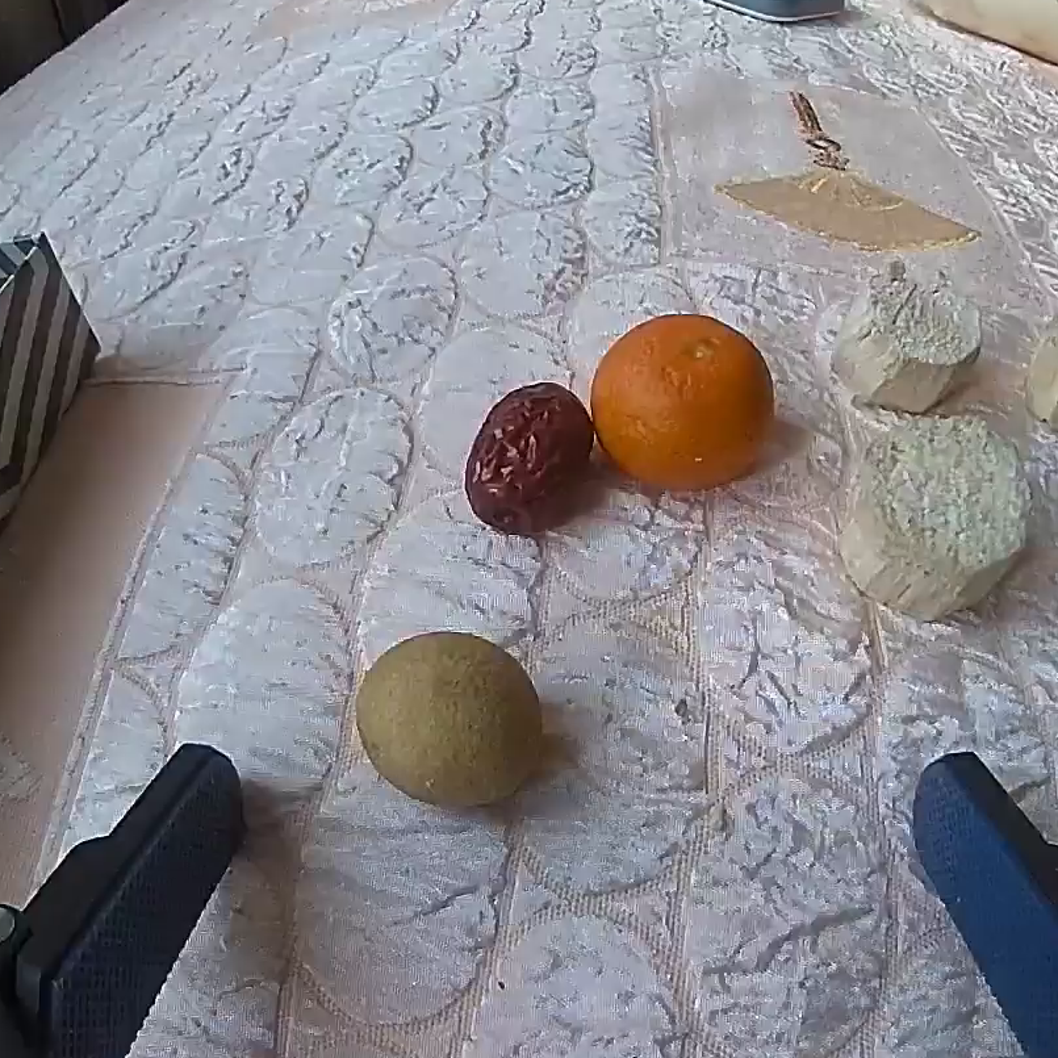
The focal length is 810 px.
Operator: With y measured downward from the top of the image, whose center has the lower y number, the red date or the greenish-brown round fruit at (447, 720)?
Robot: The red date.
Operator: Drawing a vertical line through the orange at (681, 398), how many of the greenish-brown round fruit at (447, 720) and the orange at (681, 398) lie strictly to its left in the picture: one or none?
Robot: One.
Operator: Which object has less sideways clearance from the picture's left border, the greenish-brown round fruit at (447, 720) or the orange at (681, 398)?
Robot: The greenish-brown round fruit.
